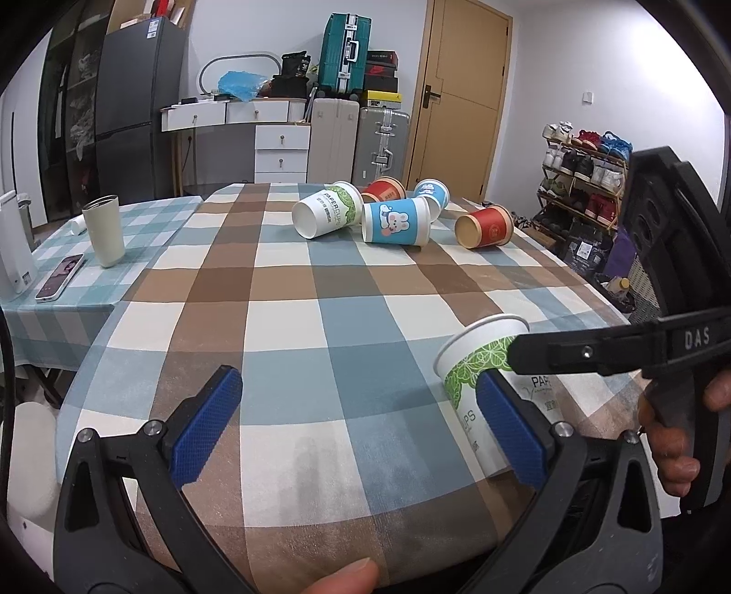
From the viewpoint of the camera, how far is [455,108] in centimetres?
208.7

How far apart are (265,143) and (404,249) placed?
5.152ft

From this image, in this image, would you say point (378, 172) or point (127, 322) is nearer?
point (127, 322)

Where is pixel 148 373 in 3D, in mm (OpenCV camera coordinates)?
(-157, 65, 159)

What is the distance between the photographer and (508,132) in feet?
7.235

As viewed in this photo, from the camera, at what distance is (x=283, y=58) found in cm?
129.5

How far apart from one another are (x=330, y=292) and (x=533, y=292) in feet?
0.909

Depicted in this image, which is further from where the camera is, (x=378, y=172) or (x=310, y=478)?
(x=378, y=172)

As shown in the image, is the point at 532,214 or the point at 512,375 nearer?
the point at 512,375

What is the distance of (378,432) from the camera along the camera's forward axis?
0.519 ft

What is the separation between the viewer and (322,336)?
0.225m

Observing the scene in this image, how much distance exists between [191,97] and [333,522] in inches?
97.77

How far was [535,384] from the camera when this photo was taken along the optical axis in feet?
0.393

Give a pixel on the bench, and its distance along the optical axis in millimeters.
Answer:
(292, 320), 237 millimeters

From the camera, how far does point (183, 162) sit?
1.735 m

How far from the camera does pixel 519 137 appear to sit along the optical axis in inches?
81.65

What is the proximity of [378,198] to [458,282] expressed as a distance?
0.189m

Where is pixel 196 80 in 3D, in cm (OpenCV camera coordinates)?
(-124.1, -158.2, 144.0)
